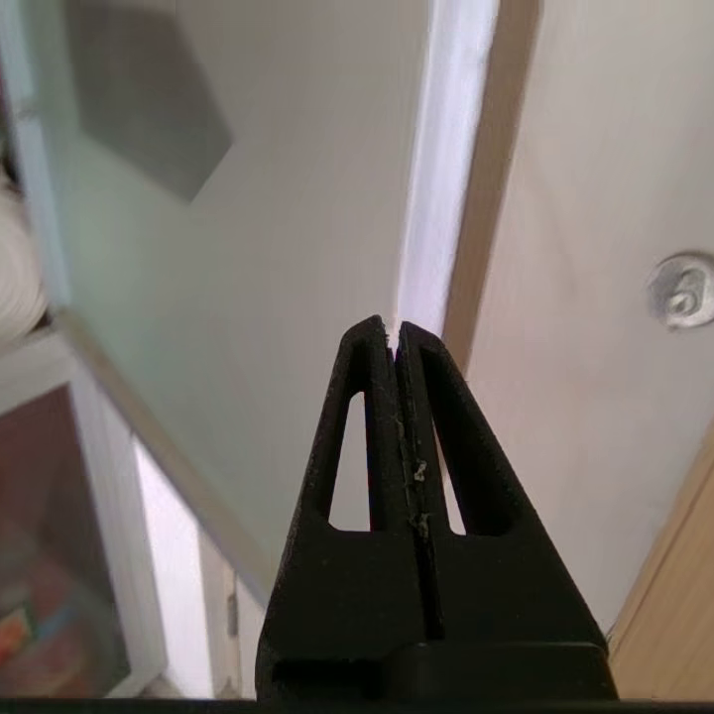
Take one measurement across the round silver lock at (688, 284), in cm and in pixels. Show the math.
Actual span ~ 4.9 cm
Opposite edges: (685, 253), (694, 326)
Span in pixels = sqrt((694 - 685)**2 + (326 - 253)**2) = 74 px
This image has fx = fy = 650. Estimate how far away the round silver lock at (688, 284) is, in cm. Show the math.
Depth = focal length * actual span / span in pixels = 650 * 4.9 / 74 = 43.0 cm
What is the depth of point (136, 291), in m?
0.579
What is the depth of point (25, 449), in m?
0.819
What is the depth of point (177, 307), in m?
0.527
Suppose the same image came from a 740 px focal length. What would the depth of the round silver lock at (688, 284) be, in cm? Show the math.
Depth = focal length * actual span / span in pixels = 740 * 4.9 / 74 = 49.0 cm
